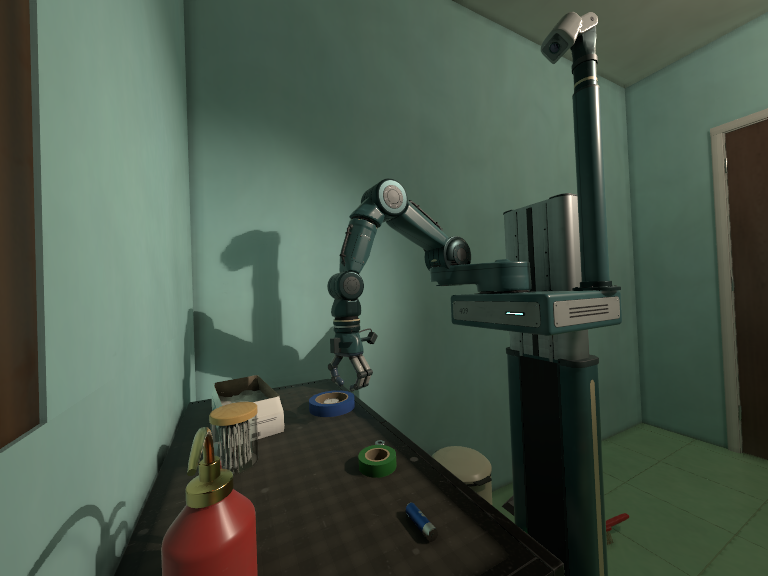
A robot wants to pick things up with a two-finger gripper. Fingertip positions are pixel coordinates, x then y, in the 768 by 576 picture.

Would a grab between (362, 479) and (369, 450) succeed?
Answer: Yes

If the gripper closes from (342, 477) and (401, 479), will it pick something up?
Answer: No

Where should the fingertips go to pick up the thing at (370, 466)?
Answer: [[352, 465], [402, 462]]

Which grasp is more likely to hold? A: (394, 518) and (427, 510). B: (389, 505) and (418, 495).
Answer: A

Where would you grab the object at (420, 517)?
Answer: [[408, 531], [431, 519]]

